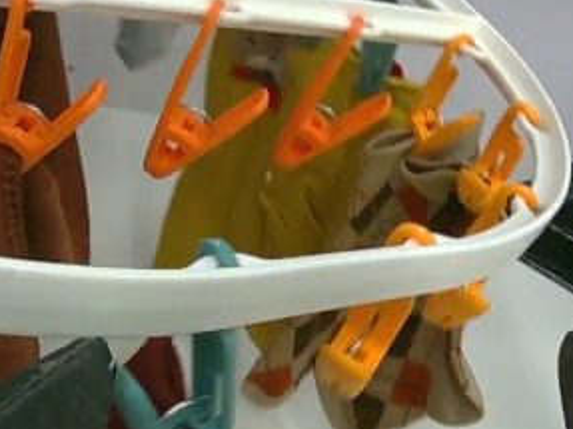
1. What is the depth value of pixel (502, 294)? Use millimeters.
Estimated at 789 mm.
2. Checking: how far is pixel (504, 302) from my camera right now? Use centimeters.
The camera is 78.0 cm from pixel (504, 302).
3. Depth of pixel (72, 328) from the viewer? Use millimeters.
Somewhere near 152 mm.
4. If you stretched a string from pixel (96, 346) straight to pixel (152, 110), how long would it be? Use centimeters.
Somewhere around 67.3 cm.
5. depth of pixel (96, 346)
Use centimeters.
Pixel (96, 346) sits about 14.3 cm away.
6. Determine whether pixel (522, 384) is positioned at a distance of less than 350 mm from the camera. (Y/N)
N
